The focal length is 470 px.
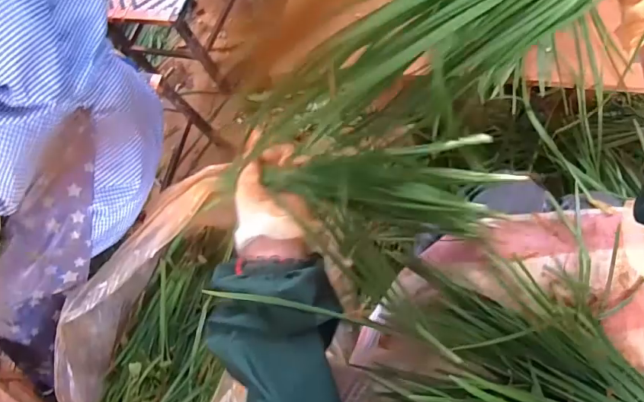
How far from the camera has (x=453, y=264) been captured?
0.474 m

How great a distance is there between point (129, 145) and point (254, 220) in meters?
0.371

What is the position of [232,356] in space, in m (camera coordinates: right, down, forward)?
(-0.083, 0.136, 0.391)

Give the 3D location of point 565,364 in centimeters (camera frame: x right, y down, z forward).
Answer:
(22.6, 16.7, 39.1)

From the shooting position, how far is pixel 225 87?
43.26 inches

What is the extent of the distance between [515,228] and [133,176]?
21.65 inches

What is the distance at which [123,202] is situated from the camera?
0.697 metres

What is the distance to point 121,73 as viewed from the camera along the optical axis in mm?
703

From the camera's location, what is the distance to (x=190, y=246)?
36.01 inches

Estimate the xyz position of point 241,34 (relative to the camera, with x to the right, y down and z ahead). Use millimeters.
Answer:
(-219, -412, 1129)

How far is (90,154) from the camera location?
2.095 ft

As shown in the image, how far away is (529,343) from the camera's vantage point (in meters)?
0.407

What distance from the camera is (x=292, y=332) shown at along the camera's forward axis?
38.7cm

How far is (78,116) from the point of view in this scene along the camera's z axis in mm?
614
